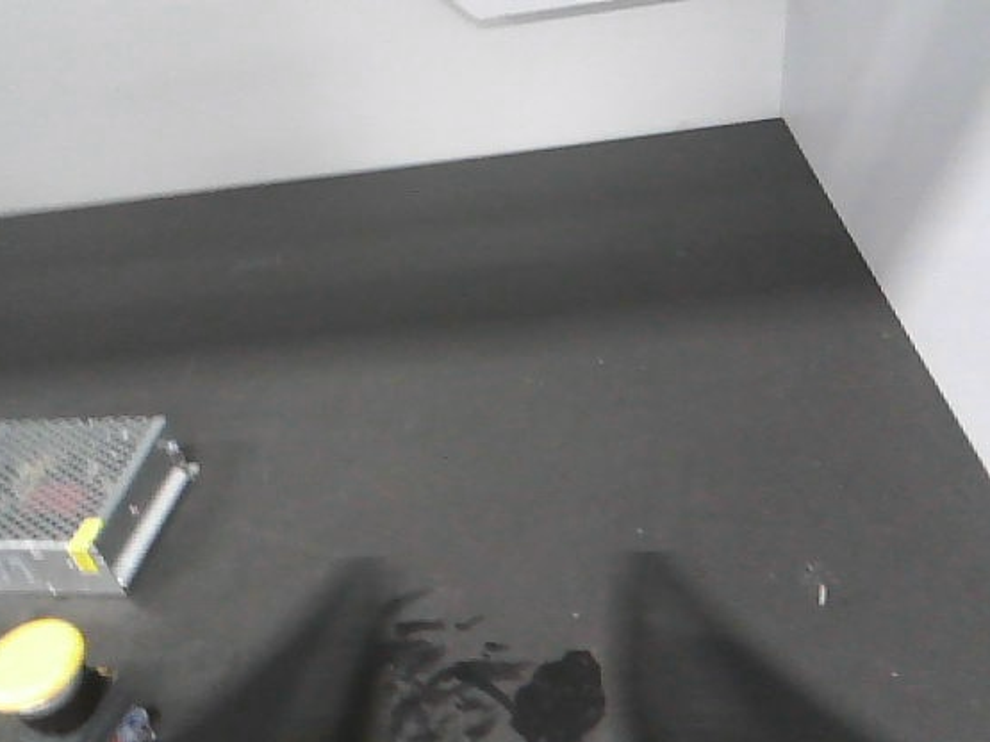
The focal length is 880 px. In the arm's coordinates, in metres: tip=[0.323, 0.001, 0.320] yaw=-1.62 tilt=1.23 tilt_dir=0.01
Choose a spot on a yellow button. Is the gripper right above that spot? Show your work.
Yellow button: at (31, 669)
Where the gripper would land: below the picture
Offset right in the picture ≈ -0.207 m
Offset up in the picture ≈ 0.118 m
Picture right, in the arm's axes = (cos(yaw), sin(yaw)) = (cos(-1.62), sin(-1.62)) = (-0.049, -0.999)
Picture up, in the arm's axes = (-sin(yaw), cos(yaw)) = (0.999, -0.049)
Move = offset right * picture right + offset up * picture up = -0.207 * (-0.049, -0.999) + 0.118 * (0.999, -0.049) = (0.128, 0.201) m
Target = tip + move = (0.323, 0.001) + (0.128, 0.201) = (0.451, 0.202) m
Distance to move = sqrt(0.128^2 + 0.201^2) = 0.238 m
Lined up (within 0.02 m)? 0.238 >= 0.02, so no
